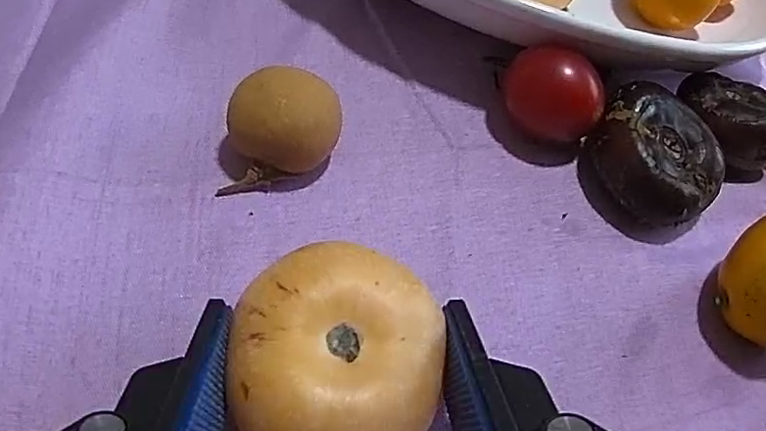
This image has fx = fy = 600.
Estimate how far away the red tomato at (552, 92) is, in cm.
17.8
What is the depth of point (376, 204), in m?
0.161
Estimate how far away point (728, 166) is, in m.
0.173
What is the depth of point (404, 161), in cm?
17.2
